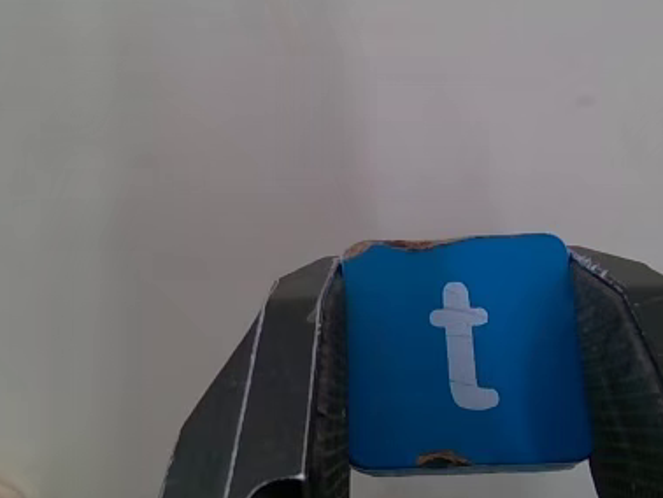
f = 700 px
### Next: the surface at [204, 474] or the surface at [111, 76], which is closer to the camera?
The surface at [204, 474].

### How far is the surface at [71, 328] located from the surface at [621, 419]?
106 millimetres.

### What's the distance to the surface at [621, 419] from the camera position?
73 millimetres.

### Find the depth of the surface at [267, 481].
61 millimetres.

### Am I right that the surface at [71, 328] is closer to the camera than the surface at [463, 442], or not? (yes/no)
No.

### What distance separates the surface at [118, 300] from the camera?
140 millimetres.

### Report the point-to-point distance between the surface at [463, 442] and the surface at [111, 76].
114 millimetres.

